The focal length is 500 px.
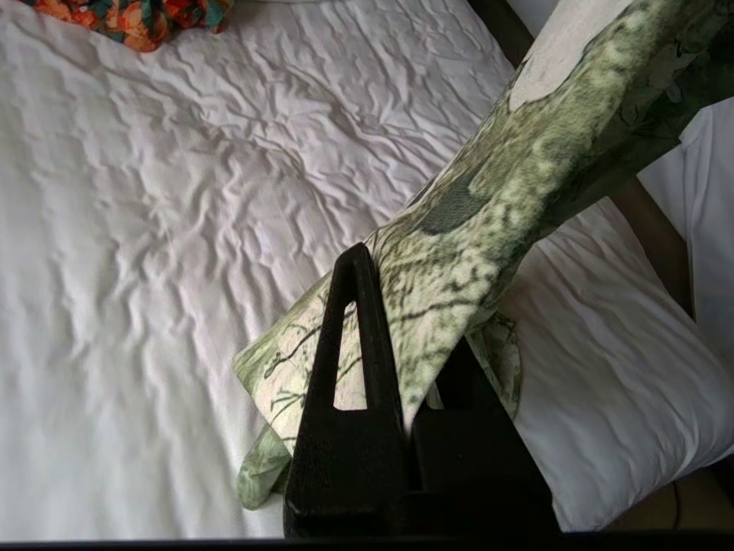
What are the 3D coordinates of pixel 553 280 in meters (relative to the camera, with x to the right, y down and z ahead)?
(0.299, 0.008, 0.808)

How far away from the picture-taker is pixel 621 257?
2.902ft

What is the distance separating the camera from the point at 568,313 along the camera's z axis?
78.6cm

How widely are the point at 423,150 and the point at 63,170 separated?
0.567m

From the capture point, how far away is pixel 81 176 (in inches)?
25.14

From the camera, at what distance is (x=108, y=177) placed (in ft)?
2.137

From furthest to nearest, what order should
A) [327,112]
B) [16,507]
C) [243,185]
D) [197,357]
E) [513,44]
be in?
[513,44], [327,112], [243,185], [197,357], [16,507]

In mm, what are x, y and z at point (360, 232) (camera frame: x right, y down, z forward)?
(-11, -65, 744)

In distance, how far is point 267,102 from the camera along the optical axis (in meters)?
0.815

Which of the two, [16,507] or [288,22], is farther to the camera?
[288,22]

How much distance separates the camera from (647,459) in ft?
2.333

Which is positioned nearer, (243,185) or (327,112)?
(243,185)

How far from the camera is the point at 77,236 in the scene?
0.595 metres

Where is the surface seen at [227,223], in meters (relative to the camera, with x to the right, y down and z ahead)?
(-0.198, -0.074, 0.681)

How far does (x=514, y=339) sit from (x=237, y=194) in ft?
1.493

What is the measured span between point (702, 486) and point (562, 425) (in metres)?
0.916

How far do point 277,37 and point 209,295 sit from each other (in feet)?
1.805

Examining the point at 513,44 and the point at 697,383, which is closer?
the point at 697,383

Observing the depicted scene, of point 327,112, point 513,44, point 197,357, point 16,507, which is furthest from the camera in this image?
point 513,44

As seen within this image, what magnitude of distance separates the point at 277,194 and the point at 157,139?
0.642ft

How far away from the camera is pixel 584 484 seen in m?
0.659

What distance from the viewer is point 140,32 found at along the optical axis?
76.4 cm

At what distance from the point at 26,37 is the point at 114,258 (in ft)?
1.365
